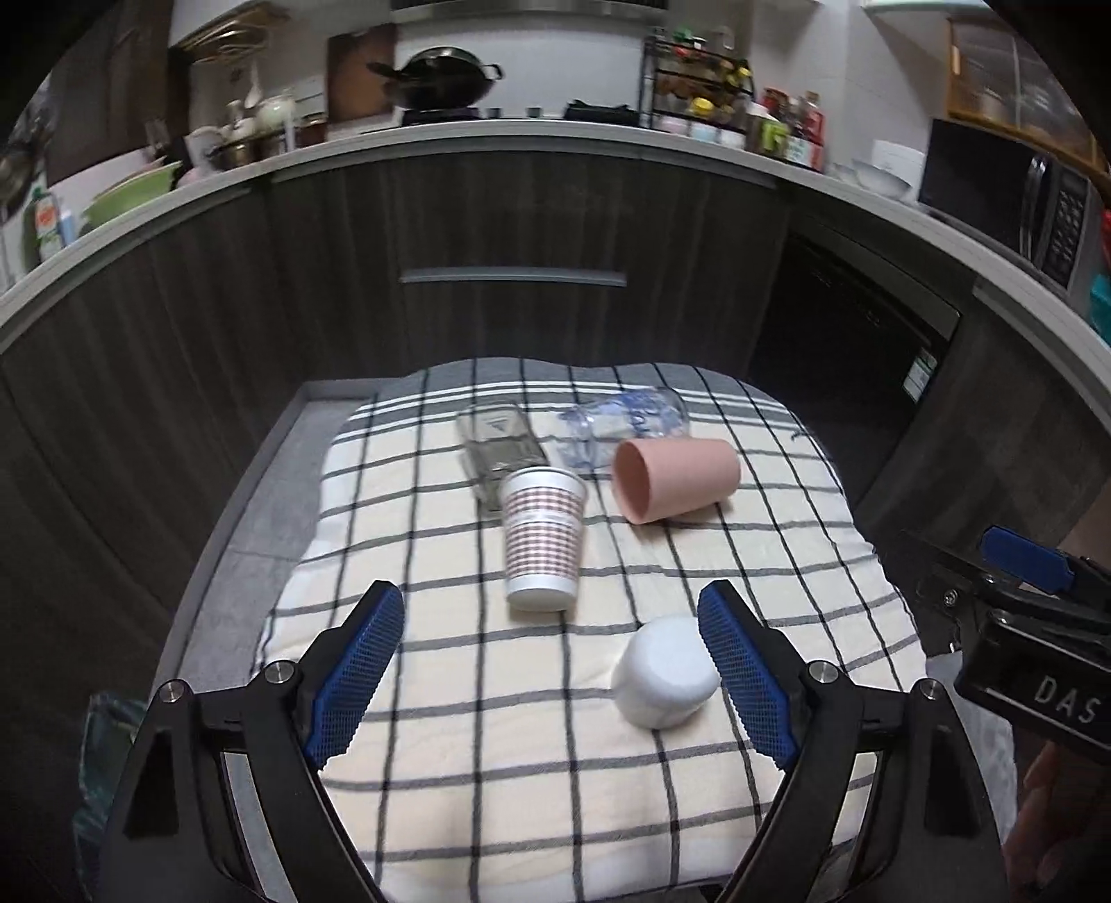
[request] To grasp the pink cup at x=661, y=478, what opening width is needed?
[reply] 67 millimetres
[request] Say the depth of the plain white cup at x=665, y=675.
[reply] 222 millimetres
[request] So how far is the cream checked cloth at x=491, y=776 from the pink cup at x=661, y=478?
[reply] 259 millimetres
